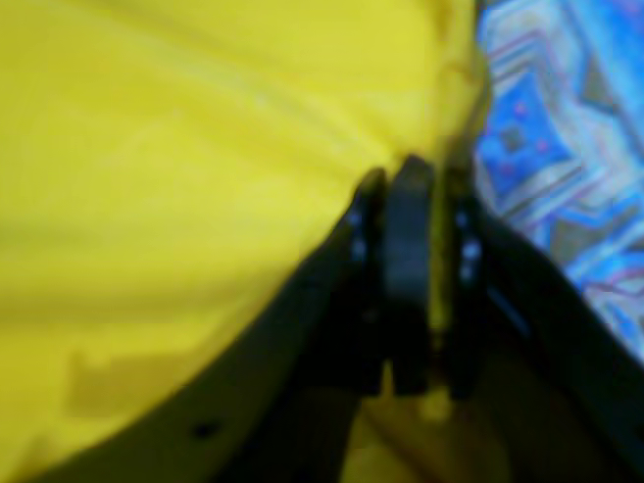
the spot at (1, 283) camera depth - 5.6 in
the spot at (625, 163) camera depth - 6.4 in
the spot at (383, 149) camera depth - 6.0 in
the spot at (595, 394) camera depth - 2.3 in
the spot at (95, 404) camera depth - 5.5 in
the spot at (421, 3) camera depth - 6.3 in
